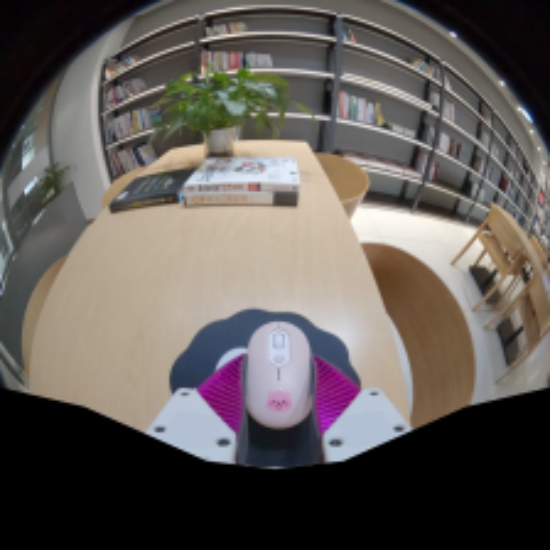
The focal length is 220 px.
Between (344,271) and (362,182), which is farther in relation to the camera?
(362,182)

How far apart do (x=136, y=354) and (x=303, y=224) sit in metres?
0.37

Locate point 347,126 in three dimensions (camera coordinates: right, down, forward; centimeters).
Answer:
(70.4, -144.7, 164.2)

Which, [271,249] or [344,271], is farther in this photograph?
[271,249]

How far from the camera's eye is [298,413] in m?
0.12

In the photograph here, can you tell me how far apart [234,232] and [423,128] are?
238.6 centimetres

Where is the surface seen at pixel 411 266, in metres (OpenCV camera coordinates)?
(0.292, -0.017, 0.396)

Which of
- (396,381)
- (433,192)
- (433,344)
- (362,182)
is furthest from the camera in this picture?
(433,192)

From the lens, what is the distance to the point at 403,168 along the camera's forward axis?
67.79 inches

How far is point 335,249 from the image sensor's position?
0.38 m

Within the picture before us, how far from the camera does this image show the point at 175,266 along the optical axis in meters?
0.33

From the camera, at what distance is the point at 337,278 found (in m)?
0.33

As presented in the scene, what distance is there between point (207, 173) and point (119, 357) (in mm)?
450

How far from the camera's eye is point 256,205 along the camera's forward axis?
18.29 inches

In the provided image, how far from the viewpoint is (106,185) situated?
1.61 m

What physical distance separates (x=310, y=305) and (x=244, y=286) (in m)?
0.10

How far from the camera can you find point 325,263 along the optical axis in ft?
1.14

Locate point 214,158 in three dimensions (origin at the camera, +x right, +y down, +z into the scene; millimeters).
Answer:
(-181, -346, 556)

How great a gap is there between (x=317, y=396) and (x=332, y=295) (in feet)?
0.71

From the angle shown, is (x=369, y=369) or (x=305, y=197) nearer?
(x=369, y=369)

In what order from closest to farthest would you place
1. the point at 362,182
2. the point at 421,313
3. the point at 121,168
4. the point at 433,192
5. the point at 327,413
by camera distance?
1. the point at 327,413
2. the point at 421,313
3. the point at 362,182
4. the point at 121,168
5. the point at 433,192

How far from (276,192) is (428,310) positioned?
41.6cm

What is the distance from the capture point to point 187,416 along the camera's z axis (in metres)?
0.08
